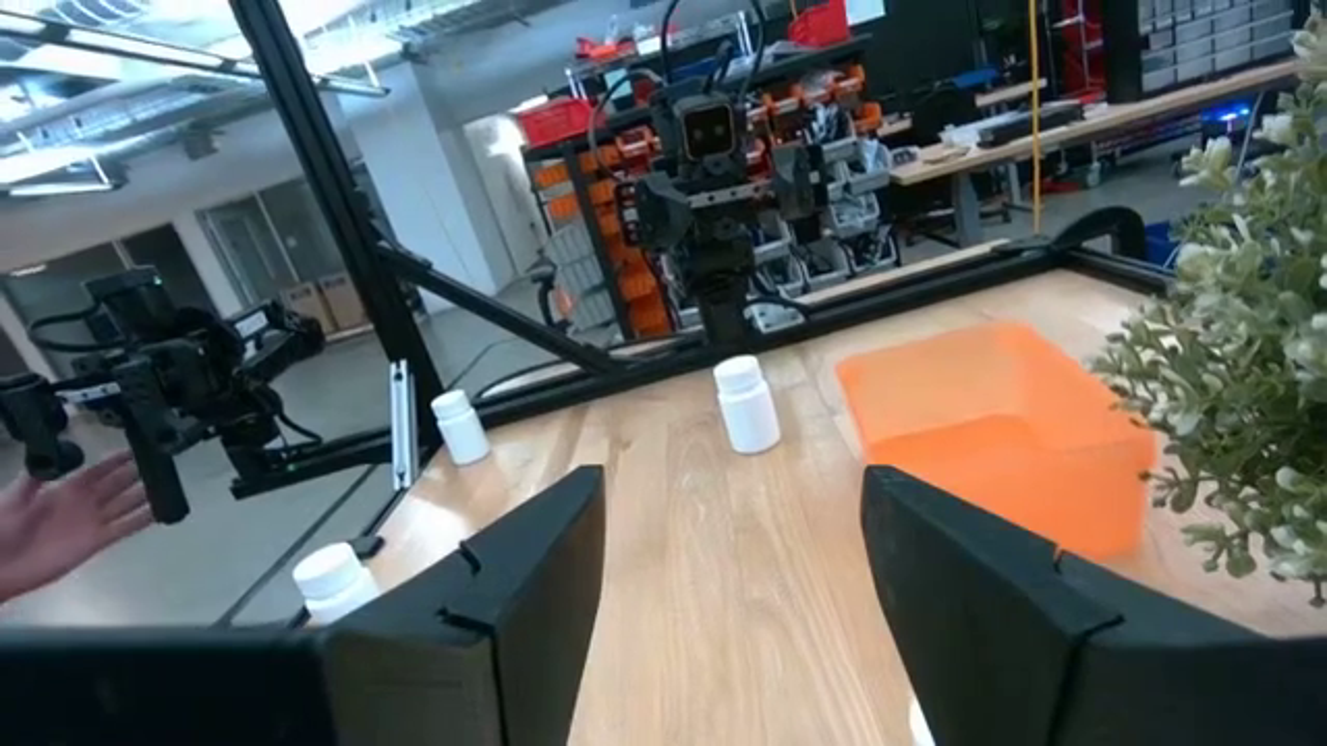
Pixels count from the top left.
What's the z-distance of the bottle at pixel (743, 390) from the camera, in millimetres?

About 508 mm from the camera.

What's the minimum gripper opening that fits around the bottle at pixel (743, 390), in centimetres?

Probably around 4.0 cm.

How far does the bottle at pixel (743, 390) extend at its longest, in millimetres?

It's 72 mm long.

